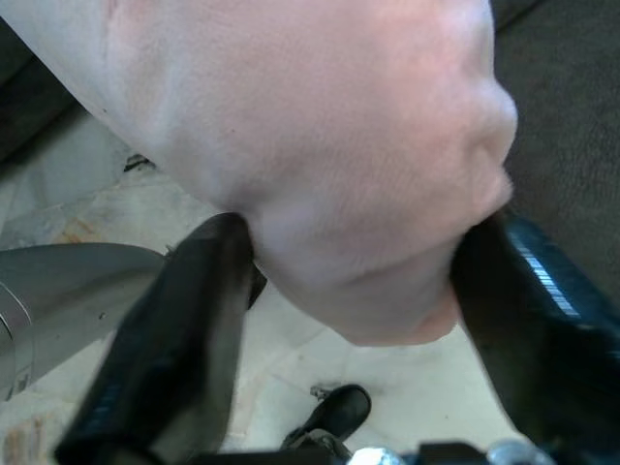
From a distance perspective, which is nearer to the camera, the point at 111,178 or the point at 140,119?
the point at 140,119

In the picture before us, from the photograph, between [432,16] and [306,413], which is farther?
[306,413]

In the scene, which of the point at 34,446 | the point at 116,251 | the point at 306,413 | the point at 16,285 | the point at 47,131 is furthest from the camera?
the point at 47,131

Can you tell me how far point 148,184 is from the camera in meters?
0.787

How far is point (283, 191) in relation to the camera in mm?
73

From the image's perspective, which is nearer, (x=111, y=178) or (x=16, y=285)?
(x=16, y=285)

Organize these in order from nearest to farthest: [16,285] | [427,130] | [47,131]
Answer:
[427,130]
[16,285]
[47,131]

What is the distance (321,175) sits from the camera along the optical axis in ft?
0.225

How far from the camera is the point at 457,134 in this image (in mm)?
65

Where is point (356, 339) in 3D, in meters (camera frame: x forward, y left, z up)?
(0.109, -0.014, -0.033)

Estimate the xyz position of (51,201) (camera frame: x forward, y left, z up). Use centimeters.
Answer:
(84.0, 55.8, 4.7)

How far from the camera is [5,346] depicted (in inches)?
9.60

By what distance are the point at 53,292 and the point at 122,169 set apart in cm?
58.7

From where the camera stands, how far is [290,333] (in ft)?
2.378

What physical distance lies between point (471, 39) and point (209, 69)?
0.047m

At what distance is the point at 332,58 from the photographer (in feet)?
0.212

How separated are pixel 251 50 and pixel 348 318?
0.065 meters

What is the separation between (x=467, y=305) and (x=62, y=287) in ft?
1.000

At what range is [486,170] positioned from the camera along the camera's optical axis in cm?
7.0

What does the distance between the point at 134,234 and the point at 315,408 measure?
479 millimetres

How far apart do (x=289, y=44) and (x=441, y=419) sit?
0.679 m

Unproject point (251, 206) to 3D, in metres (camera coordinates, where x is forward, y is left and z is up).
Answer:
(0.080, 0.012, 0.004)

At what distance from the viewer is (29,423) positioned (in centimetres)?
77.9
